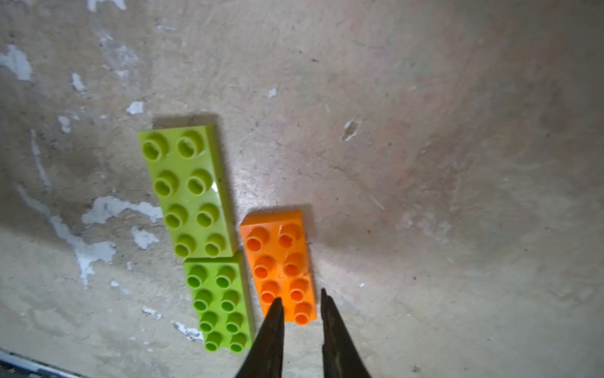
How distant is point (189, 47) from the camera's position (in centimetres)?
9.0

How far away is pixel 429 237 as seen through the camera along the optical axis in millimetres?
113

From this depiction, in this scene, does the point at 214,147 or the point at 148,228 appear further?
the point at 148,228

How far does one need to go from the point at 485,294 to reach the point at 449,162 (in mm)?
82

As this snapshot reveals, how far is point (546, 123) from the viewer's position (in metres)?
0.091

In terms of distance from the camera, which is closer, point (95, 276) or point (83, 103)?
point (83, 103)

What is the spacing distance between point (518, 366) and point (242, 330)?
18.5 cm

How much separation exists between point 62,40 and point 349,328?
20.4cm

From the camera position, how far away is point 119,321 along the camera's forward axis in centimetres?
15.1

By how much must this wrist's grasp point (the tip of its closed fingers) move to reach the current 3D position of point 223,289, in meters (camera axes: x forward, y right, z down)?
(0.021, -0.043, 0.001)

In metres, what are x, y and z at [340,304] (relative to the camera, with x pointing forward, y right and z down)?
(0.133, 0.025, 0.067)

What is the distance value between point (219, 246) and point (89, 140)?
82 mm

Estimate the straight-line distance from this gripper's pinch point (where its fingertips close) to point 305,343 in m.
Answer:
0.072

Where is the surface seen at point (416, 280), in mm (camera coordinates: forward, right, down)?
(123, 67, 50)

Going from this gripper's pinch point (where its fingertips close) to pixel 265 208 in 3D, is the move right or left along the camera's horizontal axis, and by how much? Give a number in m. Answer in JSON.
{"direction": "left", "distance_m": 0.020}

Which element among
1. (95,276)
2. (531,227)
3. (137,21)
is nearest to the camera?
(137,21)

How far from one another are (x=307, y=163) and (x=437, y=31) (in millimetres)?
71

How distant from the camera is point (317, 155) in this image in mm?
102

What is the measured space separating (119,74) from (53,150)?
57mm

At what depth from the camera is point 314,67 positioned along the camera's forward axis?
0.293 ft

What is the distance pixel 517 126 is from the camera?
0.092 meters

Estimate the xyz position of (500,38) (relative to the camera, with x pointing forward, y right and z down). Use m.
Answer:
(0.082, 0.078, -0.054)

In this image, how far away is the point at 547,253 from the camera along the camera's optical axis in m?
0.112

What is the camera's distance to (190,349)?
0.157 meters

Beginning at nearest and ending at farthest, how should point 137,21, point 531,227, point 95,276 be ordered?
point 137,21 → point 531,227 → point 95,276

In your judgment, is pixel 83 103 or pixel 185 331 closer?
pixel 83 103

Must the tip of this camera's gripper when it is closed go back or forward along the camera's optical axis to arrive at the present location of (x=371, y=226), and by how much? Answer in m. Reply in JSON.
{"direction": "forward", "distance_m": 0.018}
